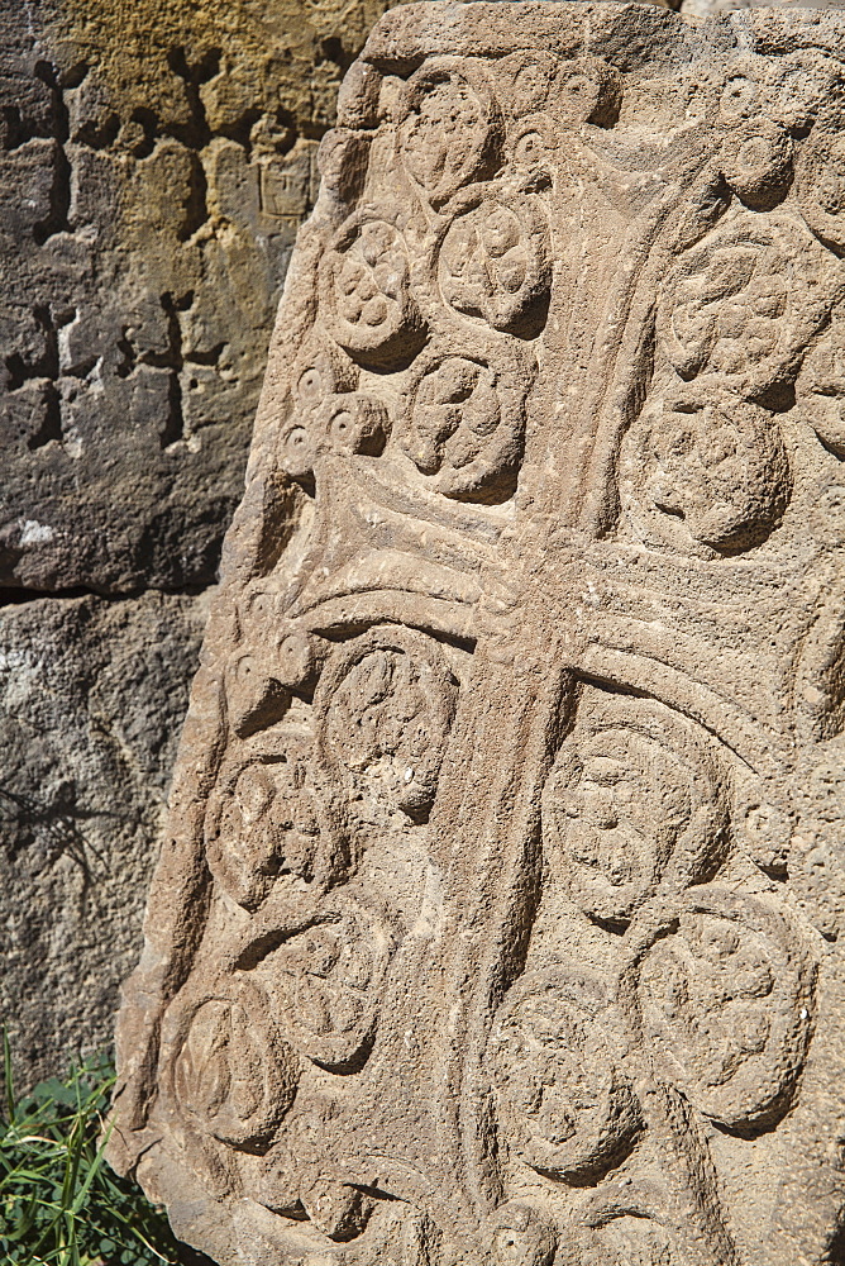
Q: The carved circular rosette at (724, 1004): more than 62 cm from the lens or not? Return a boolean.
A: true
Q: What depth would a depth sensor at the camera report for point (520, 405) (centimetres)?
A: About 122.4 cm.
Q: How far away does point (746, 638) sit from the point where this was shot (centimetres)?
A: Depth: 113.3 cm.
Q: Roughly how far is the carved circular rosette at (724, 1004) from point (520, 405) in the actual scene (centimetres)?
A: approx 40.2 cm
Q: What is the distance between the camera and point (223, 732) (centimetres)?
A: About 134.5 cm.
